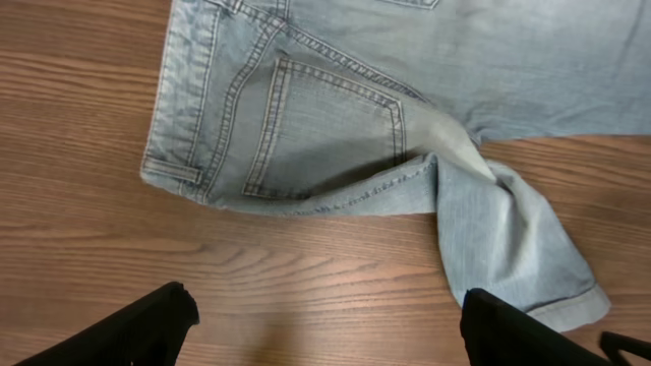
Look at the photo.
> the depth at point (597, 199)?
That's 34.4 cm.
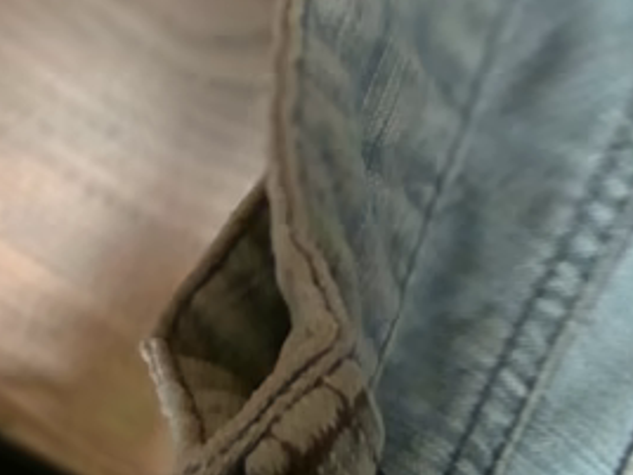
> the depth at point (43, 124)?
That's 22.8 cm.
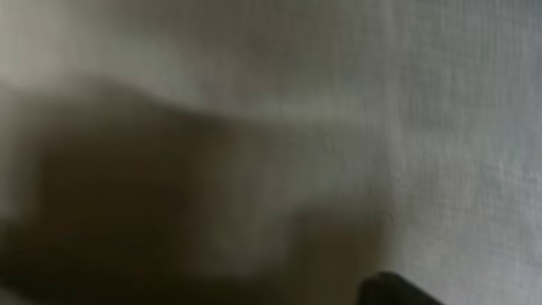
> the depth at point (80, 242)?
That's 14.1 cm.
